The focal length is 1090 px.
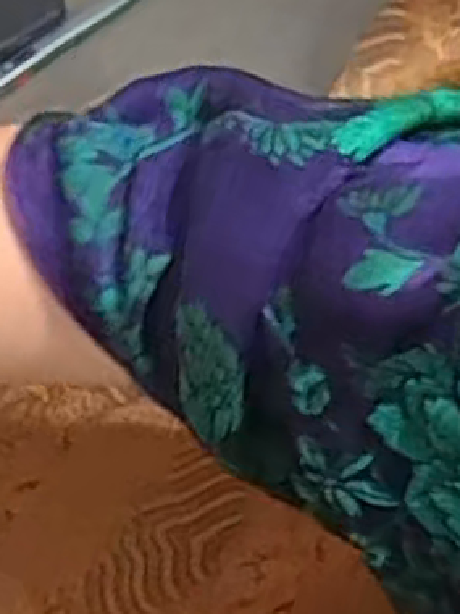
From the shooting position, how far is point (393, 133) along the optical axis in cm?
27.5

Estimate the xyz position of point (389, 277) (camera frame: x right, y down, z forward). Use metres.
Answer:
(0.037, -0.007, 0.262)

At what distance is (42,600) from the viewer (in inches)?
17.78

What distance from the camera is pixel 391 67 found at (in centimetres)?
61.3

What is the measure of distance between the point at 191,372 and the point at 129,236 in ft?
0.13

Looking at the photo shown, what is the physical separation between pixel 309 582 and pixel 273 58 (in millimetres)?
383

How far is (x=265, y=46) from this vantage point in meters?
0.70

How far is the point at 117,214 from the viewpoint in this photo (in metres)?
0.30

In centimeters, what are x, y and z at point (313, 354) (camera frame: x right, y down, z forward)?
(2.1, 1.2, 27.8)

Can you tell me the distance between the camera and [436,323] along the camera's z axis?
26.0cm

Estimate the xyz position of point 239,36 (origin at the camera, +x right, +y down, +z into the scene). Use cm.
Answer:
(0.5, -16.7, 69.4)

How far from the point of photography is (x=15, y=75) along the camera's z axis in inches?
25.72

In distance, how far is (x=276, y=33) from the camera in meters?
0.70

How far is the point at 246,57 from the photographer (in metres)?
0.70
